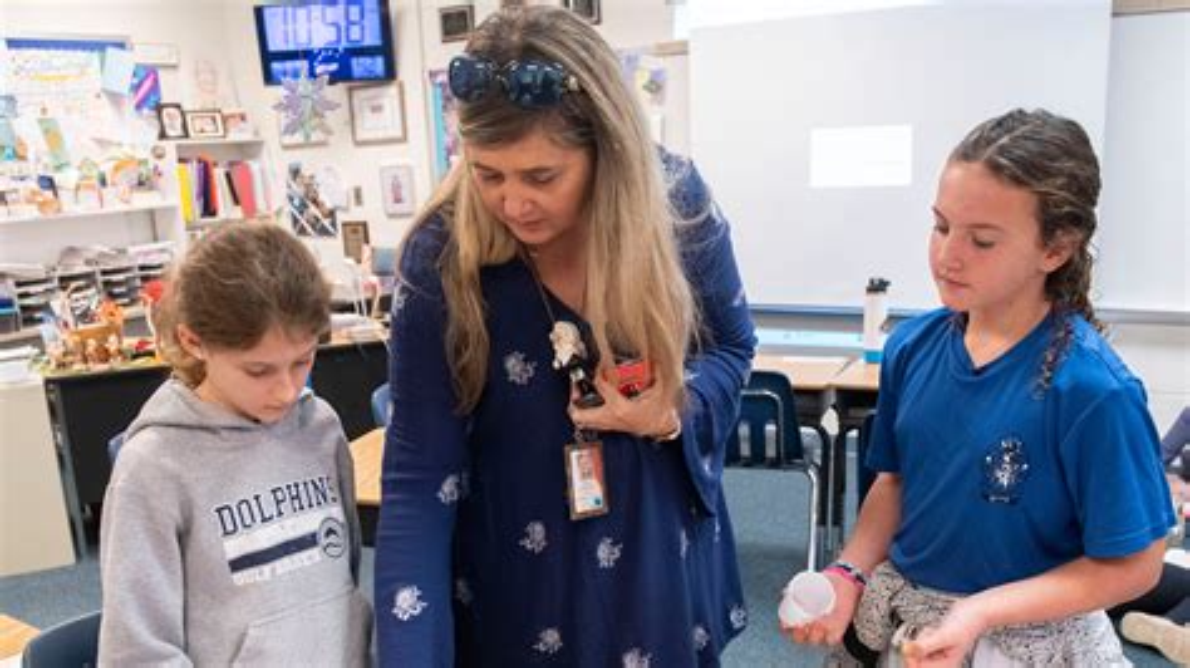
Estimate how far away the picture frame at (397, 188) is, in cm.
544.9
